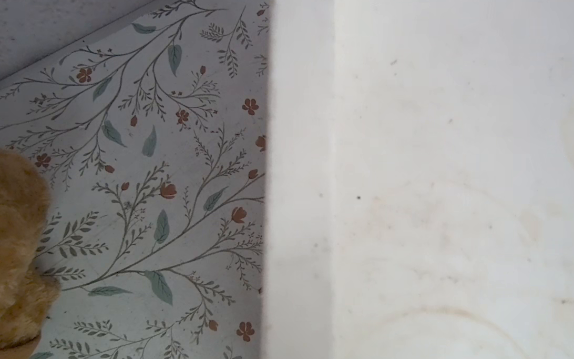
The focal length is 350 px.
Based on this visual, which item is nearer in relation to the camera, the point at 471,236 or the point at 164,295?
the point at 471,236

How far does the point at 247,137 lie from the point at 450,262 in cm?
28.0

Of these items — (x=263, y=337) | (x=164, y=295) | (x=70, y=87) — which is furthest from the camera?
(x=70, y=87)

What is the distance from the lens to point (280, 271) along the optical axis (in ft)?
0.249

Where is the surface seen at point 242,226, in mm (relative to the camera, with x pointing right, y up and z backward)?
(-43, -44, -340)

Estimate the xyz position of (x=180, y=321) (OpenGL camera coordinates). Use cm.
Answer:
(-9.7, -12.3, -31.9)

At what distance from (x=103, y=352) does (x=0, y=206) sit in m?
0.149

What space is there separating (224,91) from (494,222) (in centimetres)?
31.3

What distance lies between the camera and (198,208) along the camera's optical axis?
0.346 m

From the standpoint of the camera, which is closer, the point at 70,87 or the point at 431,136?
the point at 431,136

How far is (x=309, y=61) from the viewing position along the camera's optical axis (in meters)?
0.087

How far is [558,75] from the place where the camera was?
0.121m

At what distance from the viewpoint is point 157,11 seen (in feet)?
1.326

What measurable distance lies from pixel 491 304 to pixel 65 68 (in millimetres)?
432

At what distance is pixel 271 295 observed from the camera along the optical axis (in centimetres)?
7.5

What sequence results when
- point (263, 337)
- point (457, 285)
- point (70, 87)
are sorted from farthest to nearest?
point (70, 87), point (457, 285), point (263, 337)

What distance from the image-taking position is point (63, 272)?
336 mm

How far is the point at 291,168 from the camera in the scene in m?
0.081

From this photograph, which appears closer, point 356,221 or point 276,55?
point 276,55

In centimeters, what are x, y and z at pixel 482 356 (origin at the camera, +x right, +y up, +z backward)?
(6.0, -5.1, -9.8)

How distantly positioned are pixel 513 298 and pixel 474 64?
7.4 centimetres

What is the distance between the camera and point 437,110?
0.390 feet

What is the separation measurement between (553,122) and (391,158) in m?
0.057
